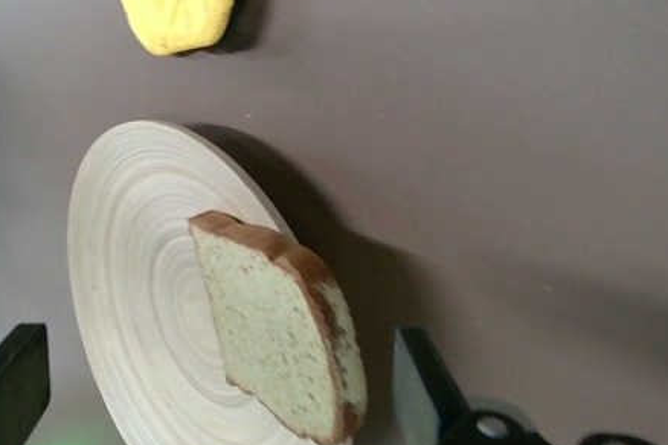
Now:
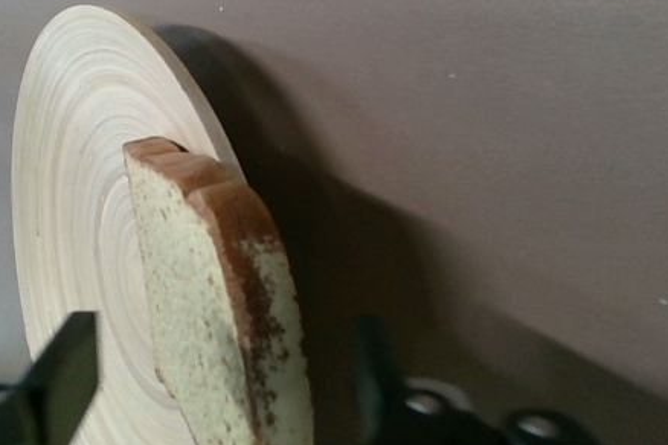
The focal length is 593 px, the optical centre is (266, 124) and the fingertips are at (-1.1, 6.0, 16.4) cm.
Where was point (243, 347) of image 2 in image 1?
[325, 345]
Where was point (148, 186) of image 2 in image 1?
[224, 250]
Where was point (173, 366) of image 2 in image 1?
[250, 370]
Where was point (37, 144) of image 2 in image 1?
[91, 218]
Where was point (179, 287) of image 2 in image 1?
[261, 315]
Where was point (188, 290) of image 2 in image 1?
[272, 317]
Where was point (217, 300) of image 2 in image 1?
[302, 320]
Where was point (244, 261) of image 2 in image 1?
[319, 295]
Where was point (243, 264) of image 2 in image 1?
[318, 297]
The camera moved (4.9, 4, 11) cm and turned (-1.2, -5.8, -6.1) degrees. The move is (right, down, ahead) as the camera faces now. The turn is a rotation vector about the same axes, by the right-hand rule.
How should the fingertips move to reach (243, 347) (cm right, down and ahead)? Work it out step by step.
Same point in image 1: (325, 345)
Lens distortion: small
Without the rotation = (325, 345) rotated by (1.2, 5.8, 6.1) degrees = (362, 342)
Parallax in x = 362 − 243 = 119 px
Pixels from centre = 362 − 266 = 96 px
Depth = (focal length × move right − pixels from centre × move ahead) ÷ parallax = (593 × 4.9 − 96 × 11) ÷ 119 = (2905.7 − 1056) ÷ 119 = 1849.7 ÷ 119 = 15.5 cm
Right of the camera = (x − centre x) × depth ÷ focal length = (243 − 266) × 15.5 ÷ 593 = -0.6 cm
Down from the camera = (y − centre y) × depth ÷ focal length = (347 − 124) × 15.5 ÷ 593 = 5.8 cm
Offset = (right, down, depth) − fingertips = (-0.6, 5.8, 15.5) − (-1.1, 6.0, 16.4) = (0.5, -0.2, -0.9) cm
If I closed now, would that point be between the fingertips? yes
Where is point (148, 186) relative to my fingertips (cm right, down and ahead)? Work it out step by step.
Same point in image 1: (224, 250)
Lens distortion: small
Without the rotation = (224, 250) rotated by (1.2, 5.8, 6.1) degrees = (272, 235)
Parallax in x = 272 − 148 = 124 px
Pixels from centre = 272 − 266 = 6 px
Depth = (focal length × move right − pixels from centre × move ahead) ÷ parallax = (593 × 4.9 − 6 × 11) ÷ 124 = (2905.7 − 66) ÷ 124 = 2839.7 ÷ 124 = 22.9 cm
Right of the camera = (x − centre x) × depth ÷ focal length = (148 − 266) × 22.9 ÷ 593 = -4.6 cm
Down from the camera = (y − centre y) × depth ÷ focal length = (186 − 124) × 22.9 ÷ 593 = 2.4 cm
Offset = (right, down, depth) − fingertips = (-4.6, 2.4, 22.9) − (-1.1, 6.0, 16.4) = (-3.5, -3.6, 6.5) cm
If I closed now, would that point be between the fingertips? no
